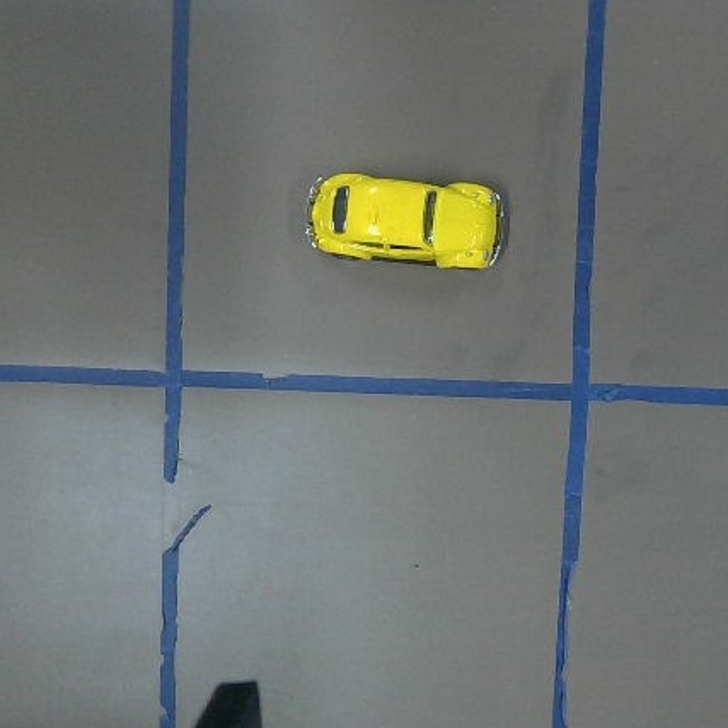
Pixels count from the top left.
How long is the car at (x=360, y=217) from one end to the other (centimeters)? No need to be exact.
It measures roughly 11 cm.

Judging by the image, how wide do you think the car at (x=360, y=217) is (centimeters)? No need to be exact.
Close to 4 cm.

